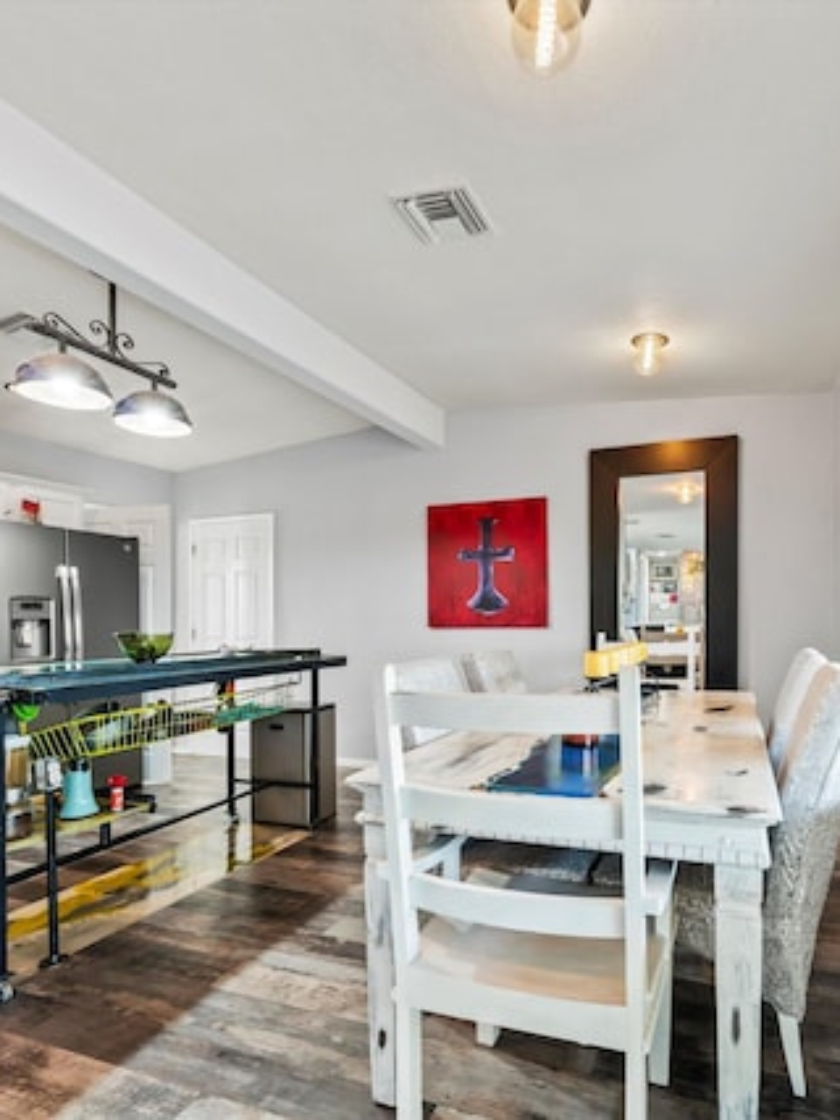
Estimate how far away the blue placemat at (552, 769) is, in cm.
190.2
